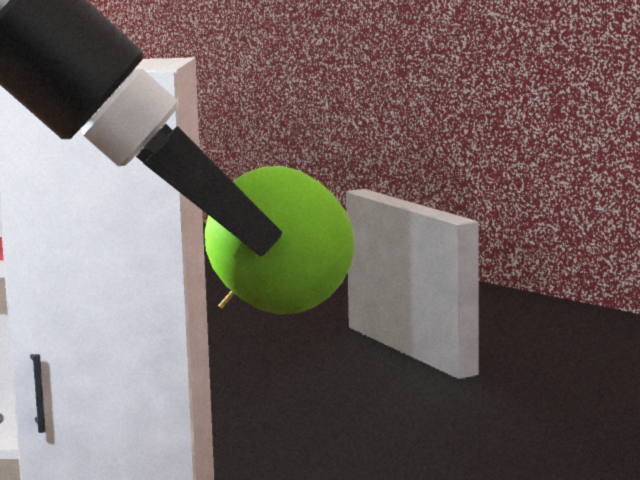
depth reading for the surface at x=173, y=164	0.64 meters
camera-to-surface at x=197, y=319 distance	2.27 meters
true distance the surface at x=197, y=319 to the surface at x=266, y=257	1.61 meters
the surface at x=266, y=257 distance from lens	0.67 meters
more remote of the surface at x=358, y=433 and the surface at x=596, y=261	The surface at x=596, y=261
